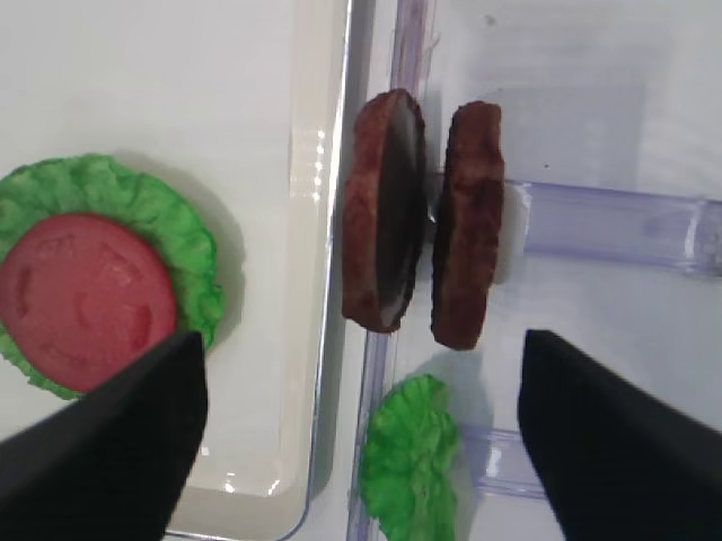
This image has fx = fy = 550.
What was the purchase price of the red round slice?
The photo cannot show its price.
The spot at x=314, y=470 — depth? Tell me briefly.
Close to 290mm.
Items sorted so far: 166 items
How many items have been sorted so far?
So far, 166 items have been sorted.
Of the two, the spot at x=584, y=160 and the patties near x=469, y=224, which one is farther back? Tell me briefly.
the spot at x=584, y=160
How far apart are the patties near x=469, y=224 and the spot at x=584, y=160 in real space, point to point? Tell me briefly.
114mm
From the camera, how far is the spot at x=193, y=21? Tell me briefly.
It's roughly 251mm from the lens.
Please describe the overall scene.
The photo looks down on pale containers holding what appear to be imitation food items. A red round slice rests on a ruffled green leaf at the left, while two brown pieces stand on edge near the centre with another green leaf below them. Two dark, blurred gripper fingers enter from the bottom of the view.
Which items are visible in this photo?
Toy patties, lettuce, a tomato slice, containers, gripper fingers
